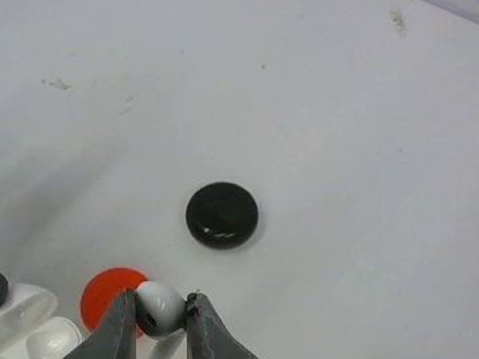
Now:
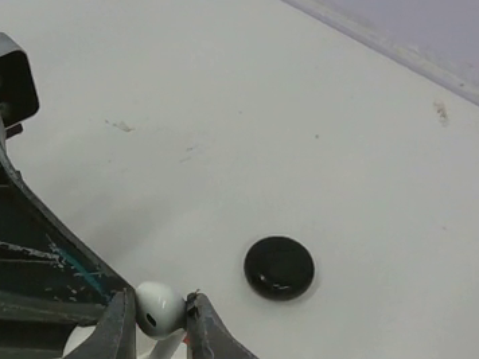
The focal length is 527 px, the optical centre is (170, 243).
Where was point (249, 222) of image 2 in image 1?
[190, 170]
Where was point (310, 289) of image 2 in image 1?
[255, 234]
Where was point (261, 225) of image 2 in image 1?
[203, 171]
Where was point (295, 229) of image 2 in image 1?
[238, 171]
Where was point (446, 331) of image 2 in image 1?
[400, 262]
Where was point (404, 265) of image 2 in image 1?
[356, 196]
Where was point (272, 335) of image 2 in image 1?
[217, 287]
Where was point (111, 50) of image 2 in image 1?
[40, 0]
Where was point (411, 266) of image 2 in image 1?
[363, 197]
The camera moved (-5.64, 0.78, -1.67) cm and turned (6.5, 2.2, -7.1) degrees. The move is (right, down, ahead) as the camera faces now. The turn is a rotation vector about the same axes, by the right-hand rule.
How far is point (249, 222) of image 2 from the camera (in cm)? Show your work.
Match in image 1: (190, 170)
Lens distortion: small
Corrected for the turn = (190, 170) rotated by (-6.5, -2.2, 7.1) degrees = (175, 232)
Shift in x = 175 - 249 = -74 px
Pixels from centre = 175 - 170 = 5 px
Depth = (focal length · move right - pixels from centre · move ahead) / shift = (527 · (-5.64) - 5 · (-1.67)) / (-74) = (-2972.28 - (-8.35)) / (-74) = -2963.93 / (-74) = 40.1 cm
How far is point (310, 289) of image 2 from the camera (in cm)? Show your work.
Match in image 1: (255, 234)
Lens distortion: small
Corrected for the turn = (255, 234) rotated by (-6.5, -2.2, 7.1) degrees = (232, 303)
Shift in x = 232 - 310 = -78 px
Pixels from centre = 232 - 170 = 62 px
Depth = (focal length · move right - pixels from centre · move ahead) / shift = (527 · (-5.64) - 62 · (-1.67)) / (-78) = (-2972.28 - (-103.54)) / (-78) = -2868.74 / (-78) = 36.8 cm
